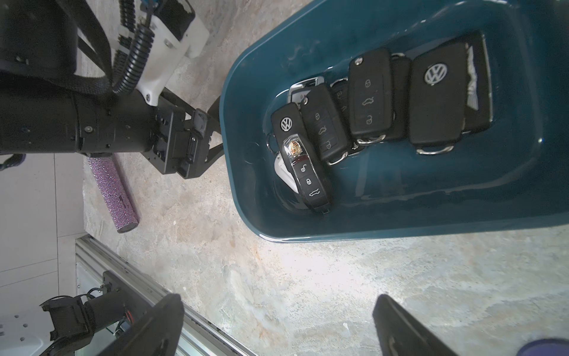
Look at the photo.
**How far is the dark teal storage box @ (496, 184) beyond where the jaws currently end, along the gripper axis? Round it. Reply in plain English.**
The dark teal storage box @ (496, 184) is 3 inches ahead.

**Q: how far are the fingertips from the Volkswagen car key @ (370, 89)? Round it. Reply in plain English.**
About 6 inches straight-line.

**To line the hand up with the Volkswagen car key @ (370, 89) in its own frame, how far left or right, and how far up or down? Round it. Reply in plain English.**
The in-plane displacement from the gripper axis to the Volkswagen car key @ (370, 89) amounts to 3 inches to the right and 3 inches up.

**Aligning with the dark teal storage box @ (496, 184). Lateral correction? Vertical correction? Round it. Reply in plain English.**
Go 6 inches to the right and 1 inch up.

